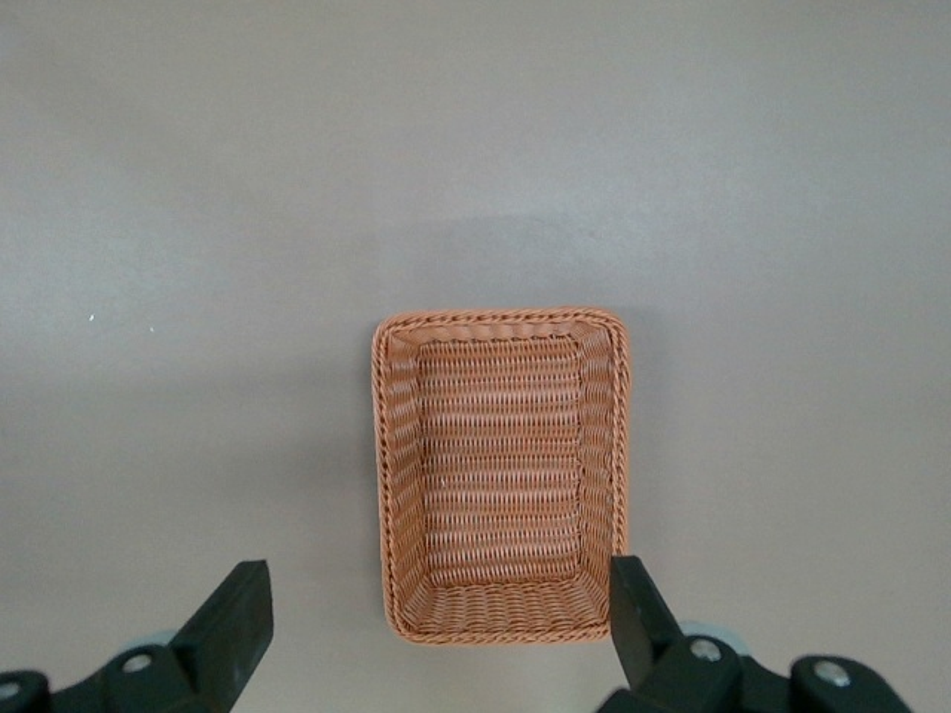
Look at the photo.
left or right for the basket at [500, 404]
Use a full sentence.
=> In the photo, the basket at [500, 404] is found to the right of the gripper.
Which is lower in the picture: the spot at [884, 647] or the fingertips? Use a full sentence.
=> In the picture, the spot at [884, 647] appears lower than the fingertips.
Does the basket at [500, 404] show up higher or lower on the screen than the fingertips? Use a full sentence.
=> In the photo, the basket at [500, 404] appears higher than the fingertips.
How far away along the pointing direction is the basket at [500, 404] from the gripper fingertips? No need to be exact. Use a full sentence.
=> The approach-axis offset between the TCP and the basket at [500, 404] is 43 centimetres.
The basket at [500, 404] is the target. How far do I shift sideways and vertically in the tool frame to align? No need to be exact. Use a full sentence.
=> In the gripper's frame, pointing the fingers straight at the basket at [500, 404] calls for a shift of 4 centimetres right and 4 centimetres down.
